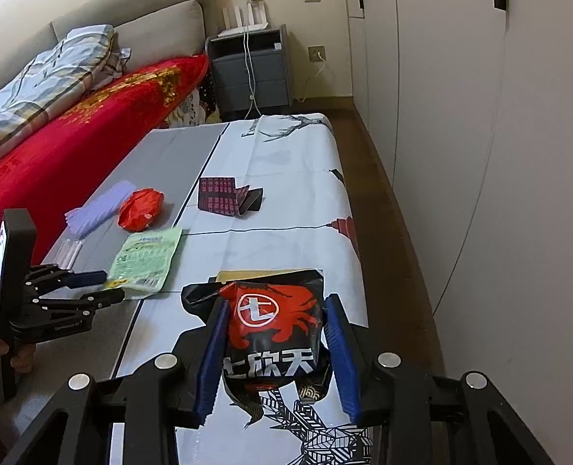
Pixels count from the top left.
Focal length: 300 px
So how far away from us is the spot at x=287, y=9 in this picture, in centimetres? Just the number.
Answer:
121.7
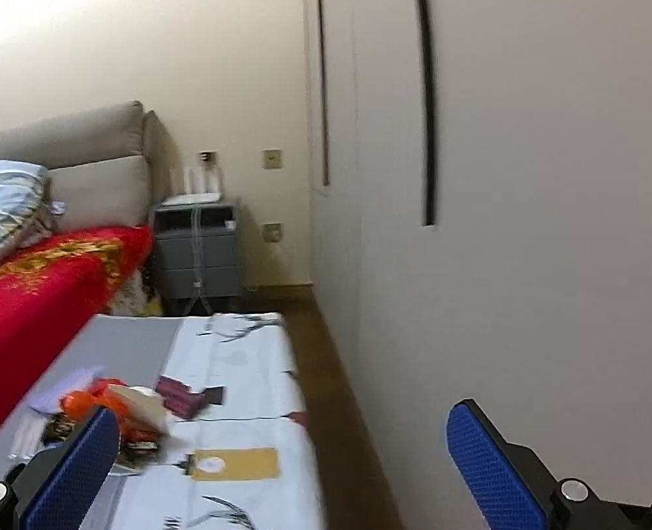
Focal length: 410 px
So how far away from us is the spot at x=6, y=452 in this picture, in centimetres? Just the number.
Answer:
38.4
